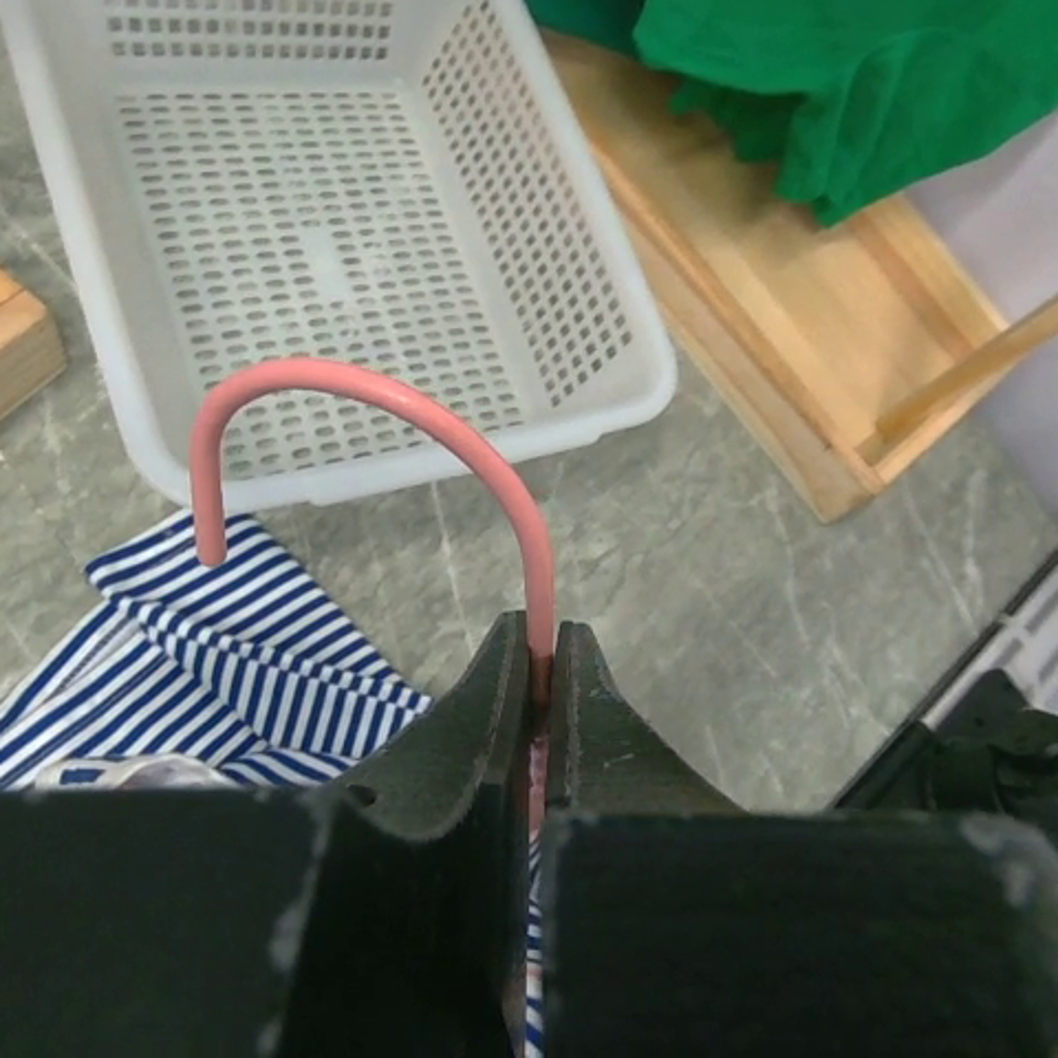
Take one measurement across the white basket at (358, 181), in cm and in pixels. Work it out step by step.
True size ≈ 26.5 cm
Edge pixels: (70, 254), (603, 186)
Size in pixels = sqrt((603 - 70)^2 + (254 - 186)^2) = 537 px
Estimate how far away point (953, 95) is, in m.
0.546
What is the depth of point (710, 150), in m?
0.670
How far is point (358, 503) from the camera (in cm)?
47.3
